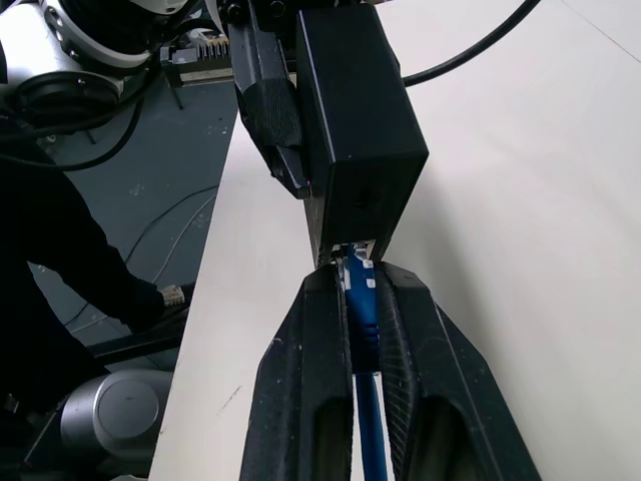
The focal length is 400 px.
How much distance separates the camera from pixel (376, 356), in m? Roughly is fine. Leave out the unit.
0.09
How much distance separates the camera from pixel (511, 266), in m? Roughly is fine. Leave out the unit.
0.24
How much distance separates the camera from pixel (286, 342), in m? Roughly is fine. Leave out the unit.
0.07
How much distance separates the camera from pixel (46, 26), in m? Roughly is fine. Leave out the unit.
0.23
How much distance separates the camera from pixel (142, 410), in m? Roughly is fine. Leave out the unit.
0.36
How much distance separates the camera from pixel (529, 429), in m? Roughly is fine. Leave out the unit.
0.18
